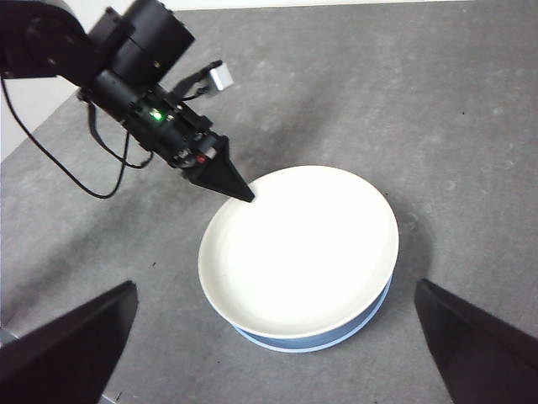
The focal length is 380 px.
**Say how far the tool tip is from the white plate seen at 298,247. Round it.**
About 12 inches.

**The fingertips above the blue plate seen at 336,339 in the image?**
Yes.

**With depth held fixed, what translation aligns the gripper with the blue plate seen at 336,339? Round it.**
Right by 2 inches / down by 7 inches.

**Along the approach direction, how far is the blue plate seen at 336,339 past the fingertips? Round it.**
About 7 inches.

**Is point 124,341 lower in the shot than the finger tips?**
Yes.

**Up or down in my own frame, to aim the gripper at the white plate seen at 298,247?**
Down.

